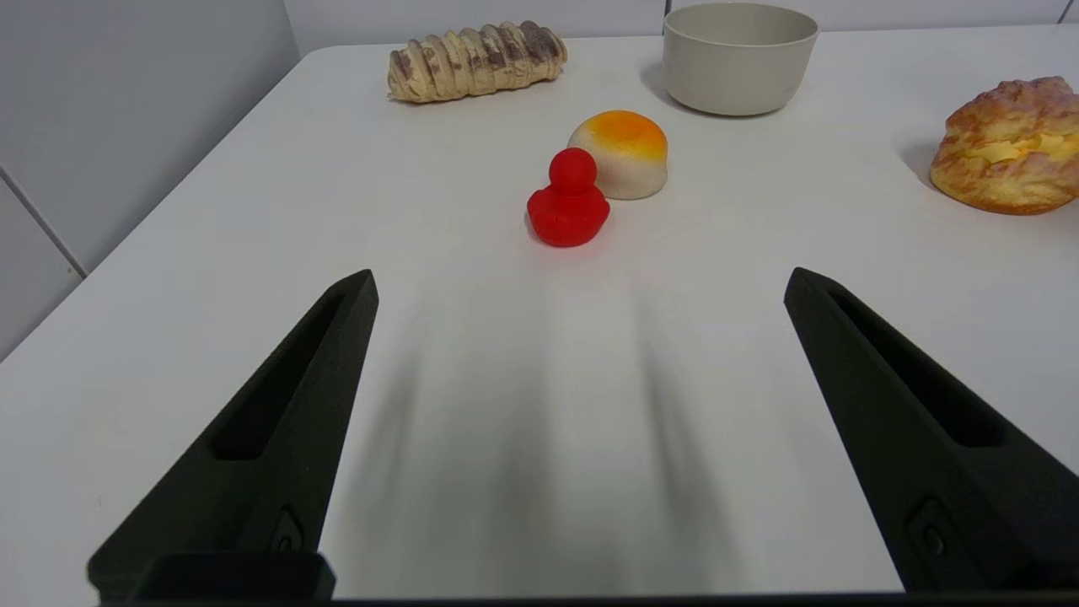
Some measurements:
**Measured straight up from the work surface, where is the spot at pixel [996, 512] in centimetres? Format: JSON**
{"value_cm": 11.5}

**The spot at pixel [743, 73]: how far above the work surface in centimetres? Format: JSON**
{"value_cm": 3.9}

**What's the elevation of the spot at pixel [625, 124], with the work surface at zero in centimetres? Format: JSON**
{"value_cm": 3.8}

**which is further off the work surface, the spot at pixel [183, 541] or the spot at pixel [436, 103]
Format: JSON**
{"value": "spot at pixel [183, 541]"}

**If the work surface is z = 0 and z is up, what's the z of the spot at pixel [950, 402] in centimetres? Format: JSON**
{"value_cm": 11.1}

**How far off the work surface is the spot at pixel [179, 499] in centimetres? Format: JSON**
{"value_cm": 11.8}

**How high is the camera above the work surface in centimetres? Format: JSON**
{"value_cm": 17.9}

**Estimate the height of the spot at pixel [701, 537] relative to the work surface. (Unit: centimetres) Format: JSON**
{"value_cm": 0.0}

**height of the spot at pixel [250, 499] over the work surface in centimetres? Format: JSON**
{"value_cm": 11.6}

